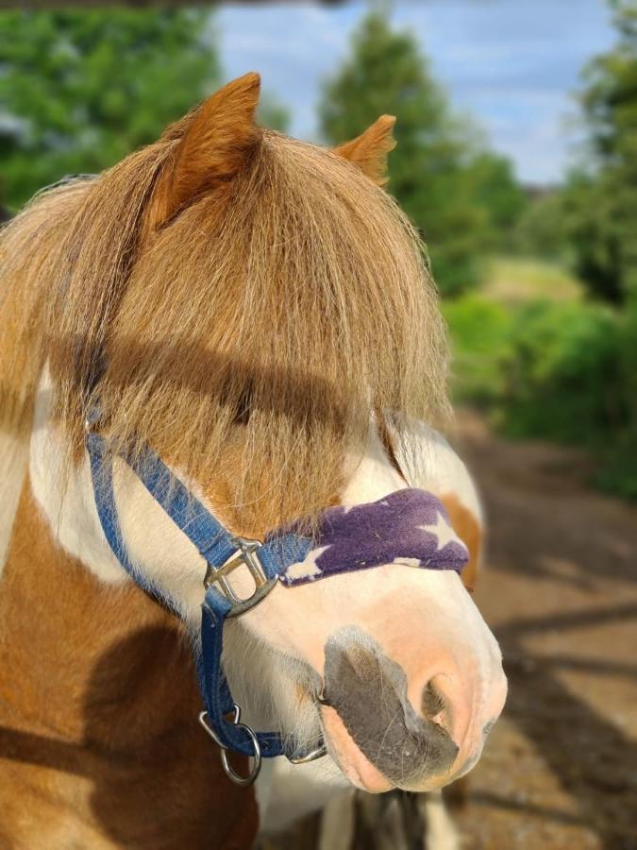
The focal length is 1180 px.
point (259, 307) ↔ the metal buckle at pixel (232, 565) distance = 169 millimeters.
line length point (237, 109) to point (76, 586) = 368 millimeters.
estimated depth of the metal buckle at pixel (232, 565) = 774 millimeters.
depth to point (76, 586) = 884 millimeters.
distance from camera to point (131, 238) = 809 millimeters.
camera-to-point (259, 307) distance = 772 millimeters.
